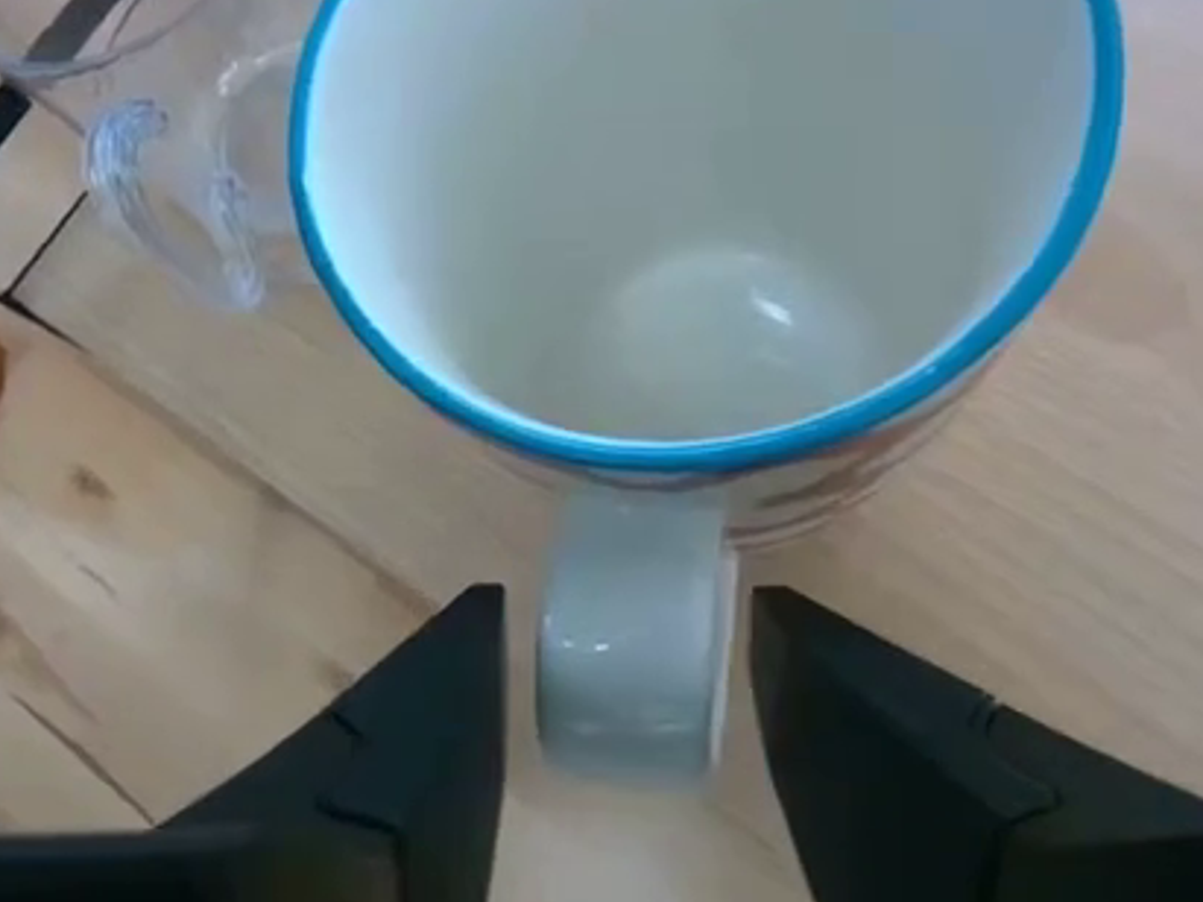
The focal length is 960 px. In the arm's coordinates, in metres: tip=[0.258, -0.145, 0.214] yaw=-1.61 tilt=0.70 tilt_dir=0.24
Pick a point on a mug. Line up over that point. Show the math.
Mug: pixel (703, 168)
Going straight down, the gripper lands at: (652, 624)
Offset right in the picture ~ 0.009 m
Offset up in the picture ~ 0.062 m
Picture right, in the arm's axes = (cos(yaw), sin(yaw)) = (cos(-1.61), sin(-1.61)) = (-0.039, -0.999)
Picture up, in the arm's axes = (-sin(yaw), cos(yaw)) = (0.999, -0.039)
Move = offset right * picture right + offset up * picture up = 0.009 * (-0.039, -0.999) + 0.062 * (0.999, -0.039) = (0.062, -0.011) m
New position = tip + move = (0.258, -0.145) + (0.062, -0.011) = (0.320, -0.156) m
Length of the move = sqrt(0.062**2 + (-0.011)**2) = 0.063 m
Lined up before the move (within 0.02 m)? 0.063 >= 0.02, so no
